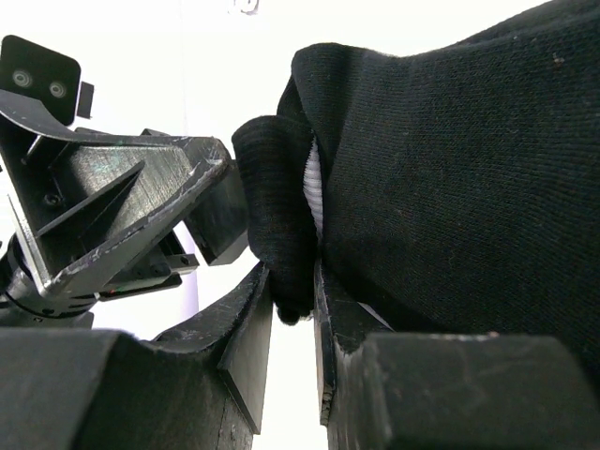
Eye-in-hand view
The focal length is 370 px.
What depth would a depth sensor at the camera report for the black sock at (450, 169), in centimeters? Format: JSON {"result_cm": 9.3}
how far away is pixel (565, 238) from the camera in this shot
Report lengths in centimeters. Format: JSON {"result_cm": 7.0}
Checking: how far is pixel (353, 87) from my camera right now, in centimeters? Format: JSON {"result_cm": 12.9}
How much further from the lens than pixel (524, 268) is pixel (417, 151), in centimeters? Format: JSON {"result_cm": 2.4}
If I drew a straight line from pixel (353, 87) to the black sock at (450, 169), how long would it be, in centimeters? Format: JSON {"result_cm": 5.3}
